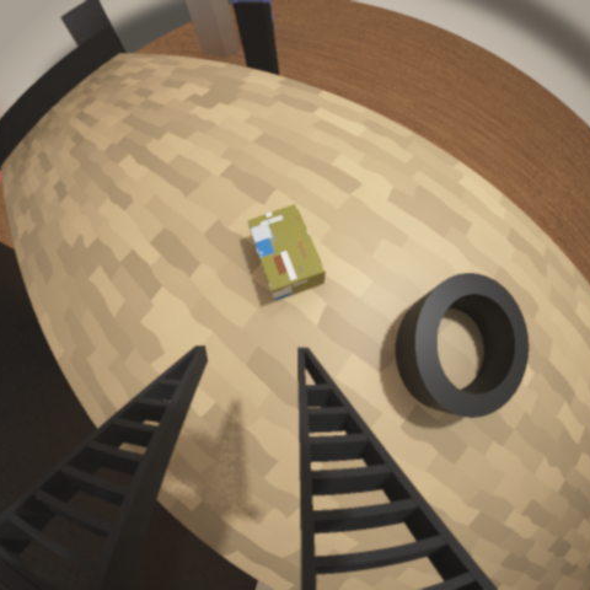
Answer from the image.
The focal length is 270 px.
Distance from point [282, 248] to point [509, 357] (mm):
208
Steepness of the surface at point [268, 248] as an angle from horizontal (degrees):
0
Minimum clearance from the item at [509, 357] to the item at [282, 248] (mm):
76
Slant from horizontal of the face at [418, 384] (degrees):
89
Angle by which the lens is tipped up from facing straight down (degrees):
16
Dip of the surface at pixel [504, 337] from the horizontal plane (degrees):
90
